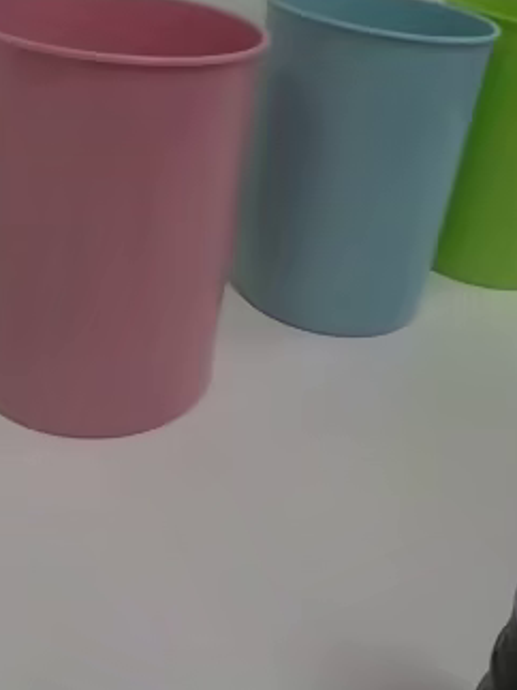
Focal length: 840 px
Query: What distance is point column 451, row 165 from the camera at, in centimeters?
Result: 57.4
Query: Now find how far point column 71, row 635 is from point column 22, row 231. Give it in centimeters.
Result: 18.8
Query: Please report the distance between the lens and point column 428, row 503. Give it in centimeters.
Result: 48.1
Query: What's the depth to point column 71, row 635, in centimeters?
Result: 38.1
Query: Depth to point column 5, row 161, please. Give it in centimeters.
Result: 39.9
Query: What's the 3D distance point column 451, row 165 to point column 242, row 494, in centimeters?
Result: 27.1
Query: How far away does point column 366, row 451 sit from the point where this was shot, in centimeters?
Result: 51.0
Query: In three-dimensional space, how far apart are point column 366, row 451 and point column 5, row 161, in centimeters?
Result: 26.4
